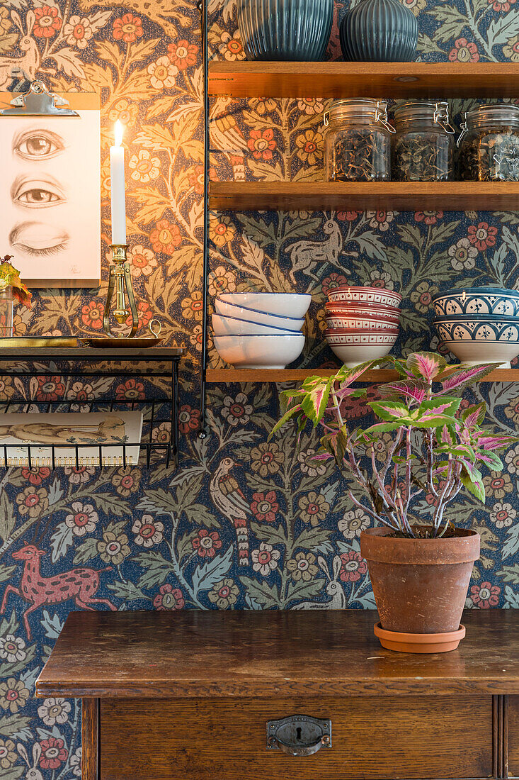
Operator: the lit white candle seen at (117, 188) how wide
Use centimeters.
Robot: 2 centimeters.
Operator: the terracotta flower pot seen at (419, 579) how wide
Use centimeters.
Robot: 15 centimeters.
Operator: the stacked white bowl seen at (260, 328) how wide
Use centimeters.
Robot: 14 centimeters.
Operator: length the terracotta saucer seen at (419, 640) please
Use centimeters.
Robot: 12 centimeters.
